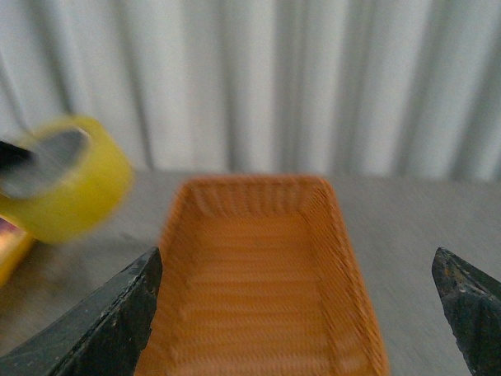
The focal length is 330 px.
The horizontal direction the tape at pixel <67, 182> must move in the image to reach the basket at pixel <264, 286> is right.
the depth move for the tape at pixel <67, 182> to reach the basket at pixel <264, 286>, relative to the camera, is farther
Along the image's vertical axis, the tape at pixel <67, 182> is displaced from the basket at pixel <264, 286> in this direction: up.
